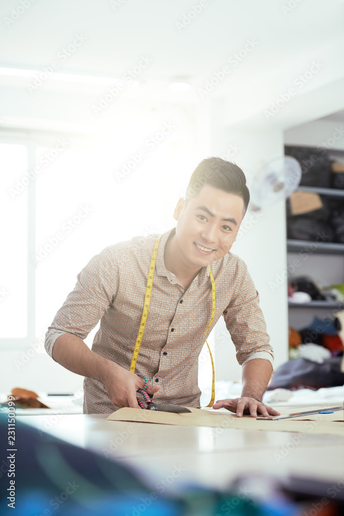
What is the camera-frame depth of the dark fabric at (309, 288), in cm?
534.4
